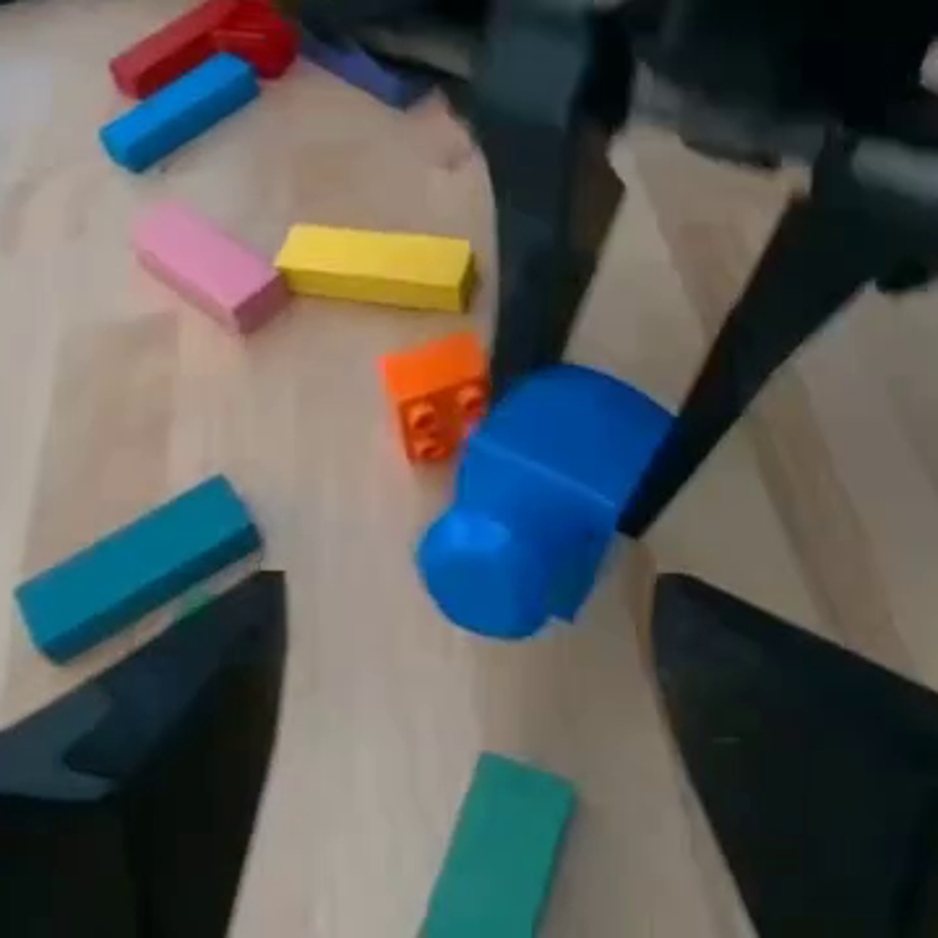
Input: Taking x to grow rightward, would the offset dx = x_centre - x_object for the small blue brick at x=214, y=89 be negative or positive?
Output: Positive
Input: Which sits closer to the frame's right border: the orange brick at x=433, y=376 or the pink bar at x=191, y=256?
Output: The orange brick
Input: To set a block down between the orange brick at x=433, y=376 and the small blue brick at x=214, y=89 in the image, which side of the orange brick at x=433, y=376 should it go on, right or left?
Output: Left
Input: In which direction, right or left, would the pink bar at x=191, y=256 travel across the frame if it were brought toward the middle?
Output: Right
